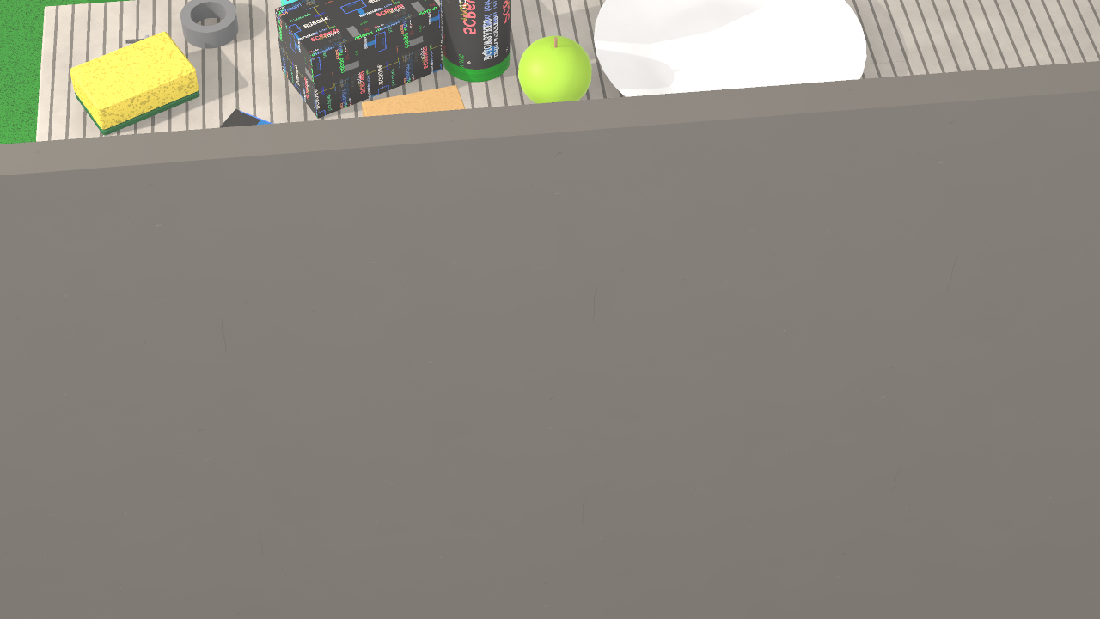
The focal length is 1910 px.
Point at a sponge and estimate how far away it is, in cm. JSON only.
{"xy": [134, 82], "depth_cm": 161.7}
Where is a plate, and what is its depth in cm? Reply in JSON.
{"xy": [726, 44], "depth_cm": 170.4}
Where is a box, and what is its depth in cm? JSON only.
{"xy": [357, 48], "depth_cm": 160.7}
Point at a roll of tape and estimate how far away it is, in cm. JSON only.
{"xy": [209, 33], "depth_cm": 168.1}
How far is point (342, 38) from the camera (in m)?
1.599
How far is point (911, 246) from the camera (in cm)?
97.9
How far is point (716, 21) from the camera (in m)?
1.724
